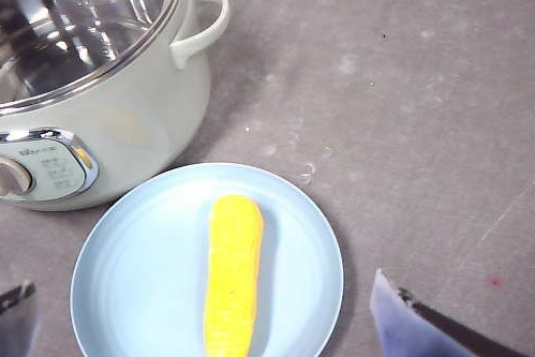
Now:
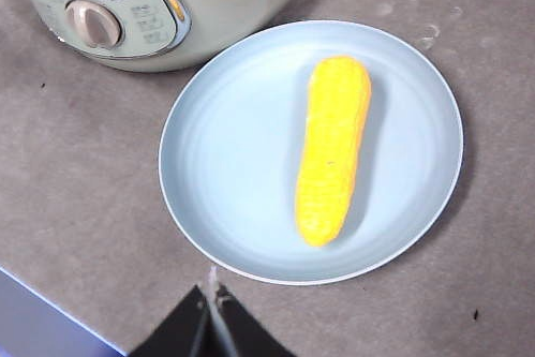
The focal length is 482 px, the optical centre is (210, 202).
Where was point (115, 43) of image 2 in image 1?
[26, 190]
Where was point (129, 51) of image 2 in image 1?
[40, 196]
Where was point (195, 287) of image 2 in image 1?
on the gripper
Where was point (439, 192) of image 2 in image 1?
[329, 313]
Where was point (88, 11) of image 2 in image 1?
out of view
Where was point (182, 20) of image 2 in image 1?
[91, 168]
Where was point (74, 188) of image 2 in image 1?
out of view
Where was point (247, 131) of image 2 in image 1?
[156, 263]
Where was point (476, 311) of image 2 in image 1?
out of view
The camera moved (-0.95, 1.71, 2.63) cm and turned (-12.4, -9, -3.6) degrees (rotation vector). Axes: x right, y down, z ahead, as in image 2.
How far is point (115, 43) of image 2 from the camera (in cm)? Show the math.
In image 1: (26, 190)
Lens distortion: small
With the camera's turn undone = (26, 190) rotated by (12.4, 9, 3.6) degrees = (109, 77)
Disparity in y = 77 - 43 = 34 px
Pixels from centre = 77 - 202 = -125 px
Depth = (focal length × move down - pixels from centre × move ahead) / disparity = (482 × 1.71 - (-125) × 2.63) / 34 = (824.22 - (-328.75)) / 34 = 1152.97 / 34 = 33.9 cm
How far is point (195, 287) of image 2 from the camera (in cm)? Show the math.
In image 1: it moves with the camera, so can't triangulate
Estimated depth ≈ 12.6 cm
